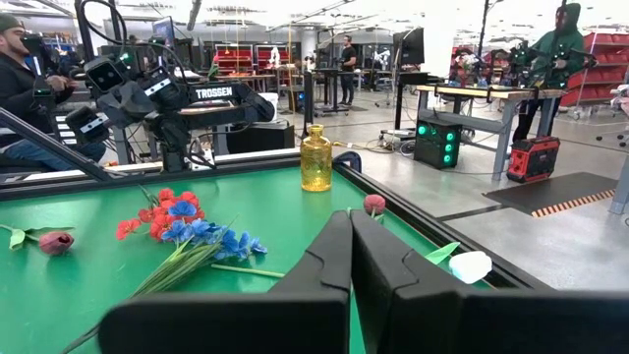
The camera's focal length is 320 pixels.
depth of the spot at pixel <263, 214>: 55 centimeters
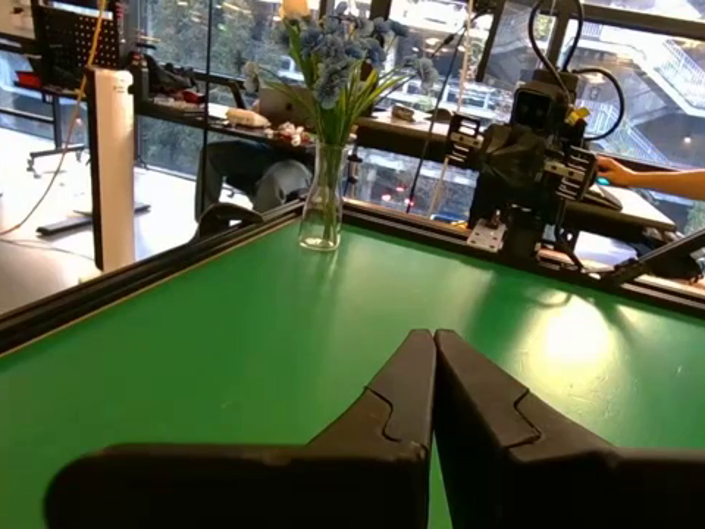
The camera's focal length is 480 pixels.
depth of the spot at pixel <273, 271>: 57 centimeters
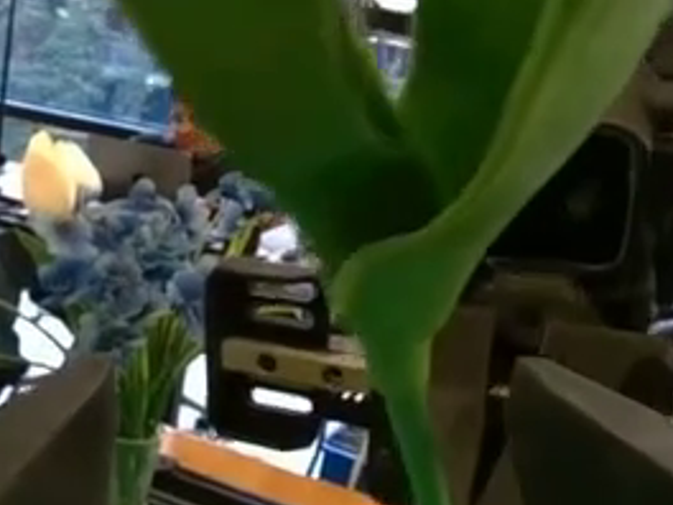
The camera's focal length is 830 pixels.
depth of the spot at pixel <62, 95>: 351 centimeters
